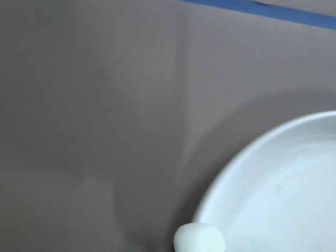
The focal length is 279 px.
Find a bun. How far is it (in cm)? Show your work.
Position in the image: (198, 239)
Opposite edges: (174, 237), (223, 237)
Apparent size = 223 - 174 = 49 px
Actual size ≈ 2.7 cm
Distance from the camera = focal length · actual size / apparent size = 279 · 2.7 / 49 = 15.4 cm
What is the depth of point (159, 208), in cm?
19.6
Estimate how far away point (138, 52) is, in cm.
19.5
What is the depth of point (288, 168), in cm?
20.1
